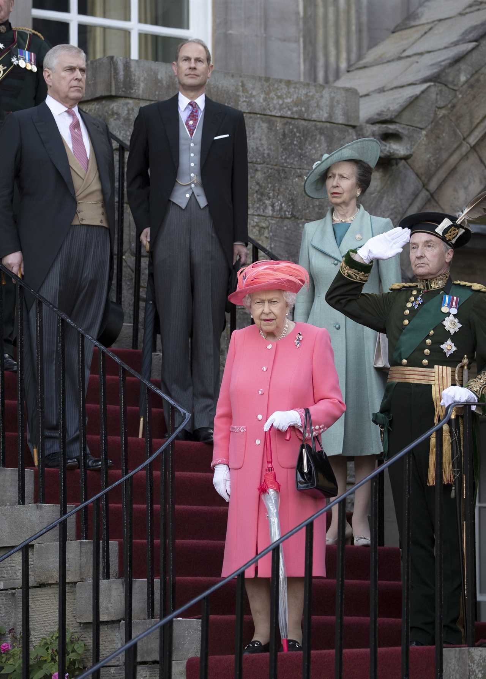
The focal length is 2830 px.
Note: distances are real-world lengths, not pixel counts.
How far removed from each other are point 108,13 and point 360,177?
6.62 metres

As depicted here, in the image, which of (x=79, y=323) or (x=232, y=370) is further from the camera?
(x=79, y=323)

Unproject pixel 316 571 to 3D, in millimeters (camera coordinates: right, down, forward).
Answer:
(269, 846, 10312)

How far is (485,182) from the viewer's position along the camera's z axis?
18.6 metres

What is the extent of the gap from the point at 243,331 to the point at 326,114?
702 centimetres

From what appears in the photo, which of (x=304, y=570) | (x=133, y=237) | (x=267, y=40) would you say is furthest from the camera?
(x=267, y=40)

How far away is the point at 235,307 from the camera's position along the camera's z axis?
15312 mm

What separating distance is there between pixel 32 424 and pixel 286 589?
8.51 feet

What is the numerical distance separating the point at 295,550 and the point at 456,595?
2.17 feet

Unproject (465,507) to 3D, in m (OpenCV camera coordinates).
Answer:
(0.82, 0.61, 10.37)

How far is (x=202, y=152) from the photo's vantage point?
13.8 metres

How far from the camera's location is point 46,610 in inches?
444

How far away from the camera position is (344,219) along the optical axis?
1340cm

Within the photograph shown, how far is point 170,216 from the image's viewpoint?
13.7m

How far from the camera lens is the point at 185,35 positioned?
781 inches

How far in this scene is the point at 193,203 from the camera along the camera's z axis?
13.7 m

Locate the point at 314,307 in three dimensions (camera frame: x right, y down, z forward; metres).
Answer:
(0.33, -0.15, 13.30)

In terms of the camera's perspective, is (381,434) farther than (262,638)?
Yes

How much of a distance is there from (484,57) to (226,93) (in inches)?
80.4

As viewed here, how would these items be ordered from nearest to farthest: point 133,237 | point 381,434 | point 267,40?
point 381,434 → point 133,237 → point 267,40

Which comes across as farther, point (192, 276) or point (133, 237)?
point (133, 237)

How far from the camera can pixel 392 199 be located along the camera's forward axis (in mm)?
17703

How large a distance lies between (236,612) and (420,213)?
2484 mm
